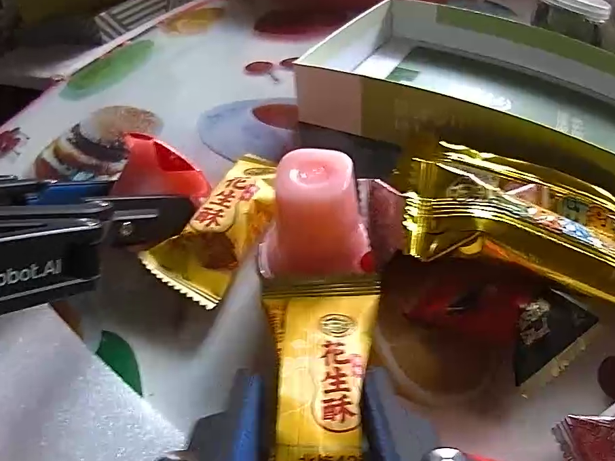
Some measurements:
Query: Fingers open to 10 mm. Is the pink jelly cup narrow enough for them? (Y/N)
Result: N
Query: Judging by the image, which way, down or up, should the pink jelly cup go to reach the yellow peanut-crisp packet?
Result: down
